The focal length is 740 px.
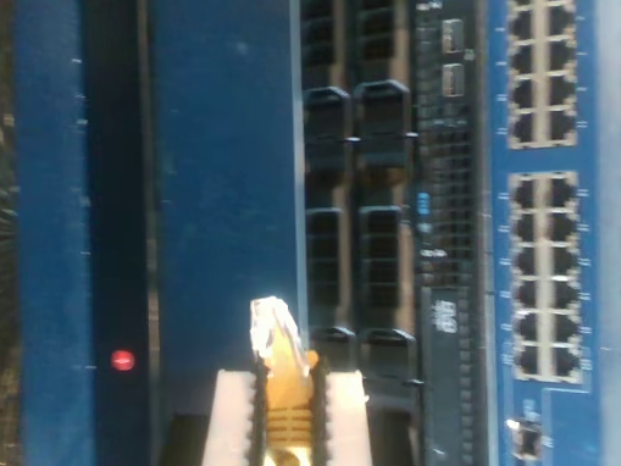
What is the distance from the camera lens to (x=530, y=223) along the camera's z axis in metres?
0.315

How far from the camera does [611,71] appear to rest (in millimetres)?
343

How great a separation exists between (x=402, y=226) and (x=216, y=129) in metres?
0.117

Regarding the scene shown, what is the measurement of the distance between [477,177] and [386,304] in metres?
0.068

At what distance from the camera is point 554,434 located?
0.315 m

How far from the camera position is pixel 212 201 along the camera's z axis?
38.7cm

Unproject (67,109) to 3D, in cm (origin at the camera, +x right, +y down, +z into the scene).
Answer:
(-13.2, -6.7, 40.3)

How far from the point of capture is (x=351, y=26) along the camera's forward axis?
1.088 ft

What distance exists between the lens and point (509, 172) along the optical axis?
0.316m

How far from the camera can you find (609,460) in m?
0.319

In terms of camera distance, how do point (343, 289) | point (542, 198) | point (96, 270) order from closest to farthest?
point (542, 198), point (343, 289), point (96, 270)

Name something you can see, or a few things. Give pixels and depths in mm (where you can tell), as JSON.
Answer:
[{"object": "blue network switch", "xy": [556, 181], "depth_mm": 309}, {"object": "small red light", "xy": [121, 360], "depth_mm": 416}, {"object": "cable", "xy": [284, 419]}, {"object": "small clear plug", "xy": [272, 326]}, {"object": "plain blue panel", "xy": [221, 156], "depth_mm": 382}]

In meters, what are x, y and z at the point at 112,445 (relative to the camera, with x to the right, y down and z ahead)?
(-0.112, 0.120, 0.422)

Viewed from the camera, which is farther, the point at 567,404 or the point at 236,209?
the point at 236,209

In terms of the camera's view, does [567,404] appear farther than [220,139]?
No

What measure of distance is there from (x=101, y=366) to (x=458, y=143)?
238 mm

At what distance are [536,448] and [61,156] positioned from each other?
0.277 m

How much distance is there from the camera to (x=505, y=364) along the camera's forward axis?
0.323 metres
